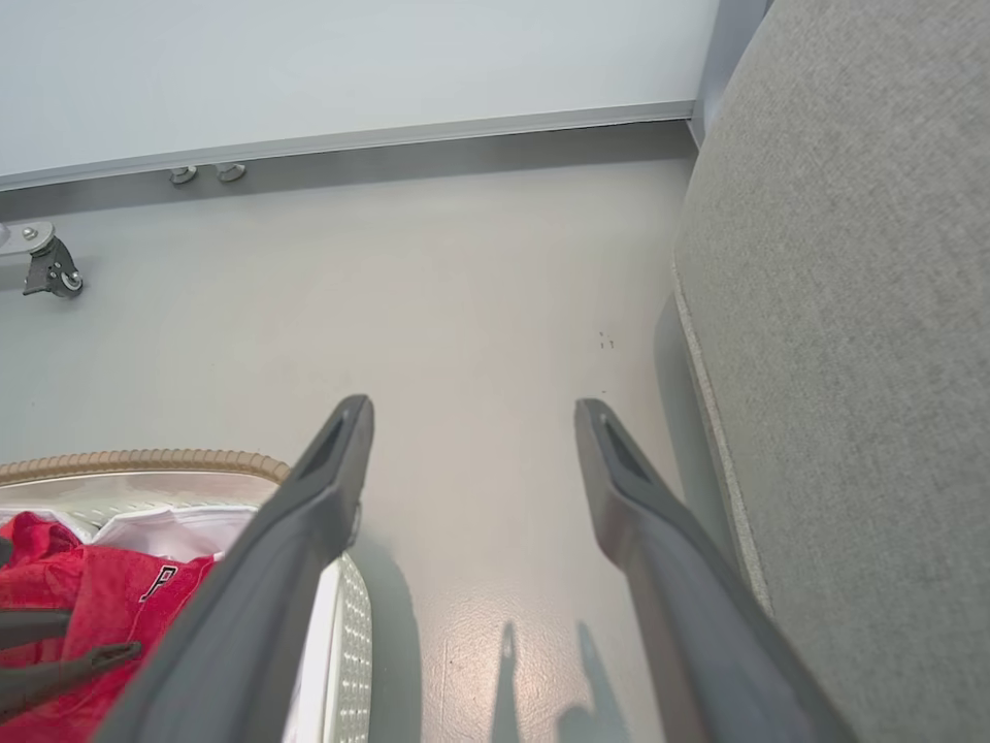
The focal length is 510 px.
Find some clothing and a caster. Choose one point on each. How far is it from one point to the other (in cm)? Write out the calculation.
Clothing: pixel (94, 589), depth ≈ 28.9 cm
Caster: pixel (43, 264), depth ≈ 55.2 cm
Gap in the image plane ≈ 34.8 cm
Depth gap = 55.2 − 28.9 = 26.3 cm
Total distance = √(gap in the image plane² + depth gap²) = √(34.8² + 26.3²) = 43.6 cm
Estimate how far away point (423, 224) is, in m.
0.58
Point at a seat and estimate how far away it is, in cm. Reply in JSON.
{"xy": [908, 311], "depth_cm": 14.7}
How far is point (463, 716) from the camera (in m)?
0.32
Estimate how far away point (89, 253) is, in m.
0.64
